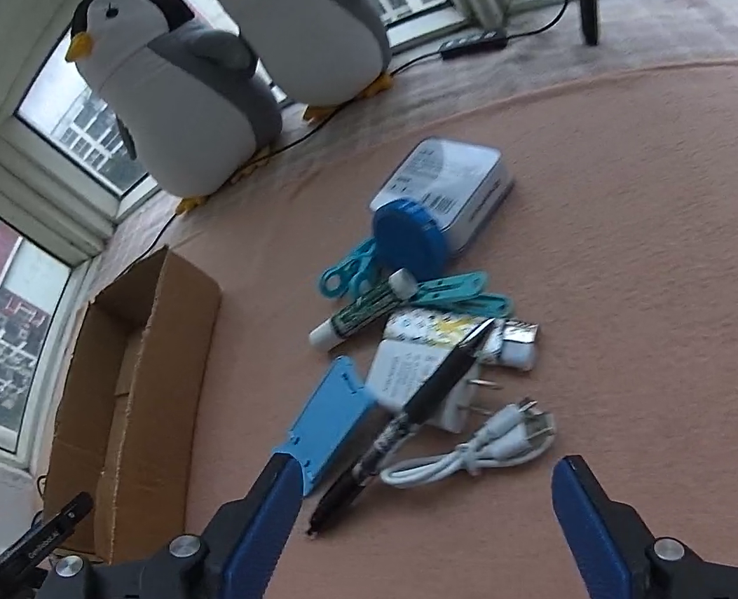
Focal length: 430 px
Would you say the point at (373, 67) sits under 10 inches away from the camera? True or false? Answer: False.
Hey, which is nearer the camera, the point at (732, 461) or the point at (318, 354)? Answer: The point at (732, 461).
Depth comparison between the point at (509, 322) and the point at (436, 546): which is farther? Answer: The point at (509, 322).
